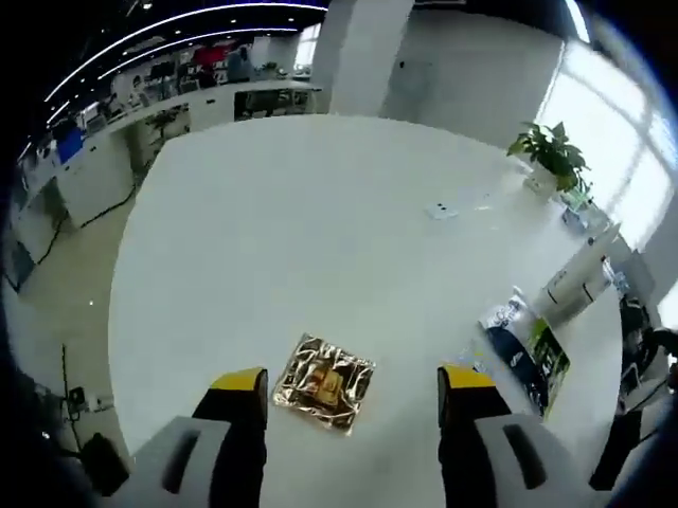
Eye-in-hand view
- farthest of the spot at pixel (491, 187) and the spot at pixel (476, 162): the spot at pixel (476, 162)
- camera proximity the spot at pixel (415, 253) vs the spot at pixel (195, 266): the spot at pixel (195, 266)
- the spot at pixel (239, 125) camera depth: 0.482 metres
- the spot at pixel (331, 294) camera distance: 0.199 metres
